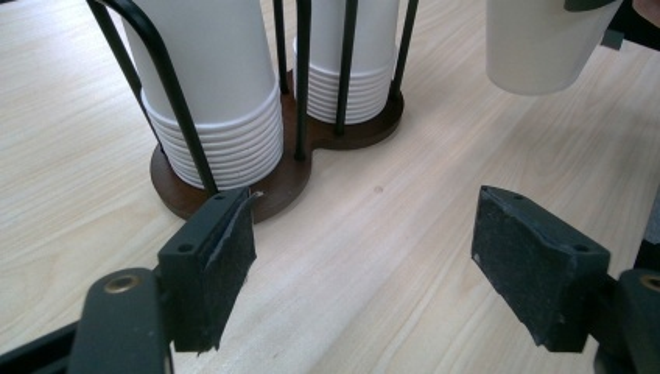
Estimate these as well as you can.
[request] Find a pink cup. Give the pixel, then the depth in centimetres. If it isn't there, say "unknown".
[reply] unknown
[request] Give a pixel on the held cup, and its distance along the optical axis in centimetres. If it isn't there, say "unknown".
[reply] (537, 47), 19 cm
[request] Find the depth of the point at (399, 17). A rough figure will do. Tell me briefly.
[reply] Approximately 40 cm.
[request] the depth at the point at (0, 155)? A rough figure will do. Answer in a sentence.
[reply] The point at (0, 155) sits about 23 cm away.
